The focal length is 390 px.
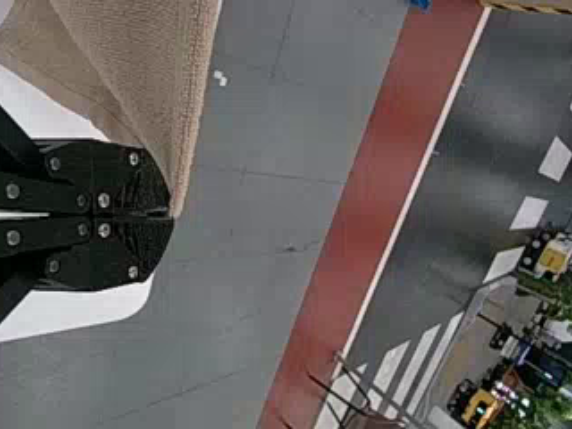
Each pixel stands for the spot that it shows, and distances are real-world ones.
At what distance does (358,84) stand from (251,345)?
1578mm

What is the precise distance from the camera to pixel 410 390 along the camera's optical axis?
5477 mm

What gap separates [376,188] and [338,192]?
1.292 ft

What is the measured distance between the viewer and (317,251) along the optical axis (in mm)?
2344

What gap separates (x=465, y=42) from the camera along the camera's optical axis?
2521mm

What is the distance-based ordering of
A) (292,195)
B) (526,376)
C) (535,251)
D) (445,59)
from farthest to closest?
(526,376) > (535,251) > (445,59) > (292,195)

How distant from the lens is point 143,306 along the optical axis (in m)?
1.63

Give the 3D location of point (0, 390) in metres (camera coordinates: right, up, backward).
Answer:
(-0.978, -0.605, -1.368)

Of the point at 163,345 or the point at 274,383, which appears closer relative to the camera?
the point at 163,345

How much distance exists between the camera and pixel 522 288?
24.045 ft

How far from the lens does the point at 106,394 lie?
1.69 meters

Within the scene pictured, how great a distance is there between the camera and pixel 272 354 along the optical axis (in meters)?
2.51

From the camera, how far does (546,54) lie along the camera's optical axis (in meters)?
3.67

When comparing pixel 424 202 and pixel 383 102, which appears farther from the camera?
pixel 424 202

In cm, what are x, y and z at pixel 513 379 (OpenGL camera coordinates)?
(552.0, -400.8, -911.1)

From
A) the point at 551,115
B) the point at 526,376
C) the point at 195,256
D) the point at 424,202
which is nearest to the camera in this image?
the point at 195,256

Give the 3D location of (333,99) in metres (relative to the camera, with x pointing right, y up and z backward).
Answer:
(0.232, 0.563, -1.884)

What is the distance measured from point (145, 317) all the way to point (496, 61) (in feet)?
10.05

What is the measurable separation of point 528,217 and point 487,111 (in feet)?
12.69

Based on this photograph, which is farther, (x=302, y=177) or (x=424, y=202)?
(x=424, y=202)

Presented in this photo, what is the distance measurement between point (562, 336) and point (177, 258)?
902.4 cm

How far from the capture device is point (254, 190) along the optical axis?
1.78 meters

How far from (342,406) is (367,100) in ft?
10.05
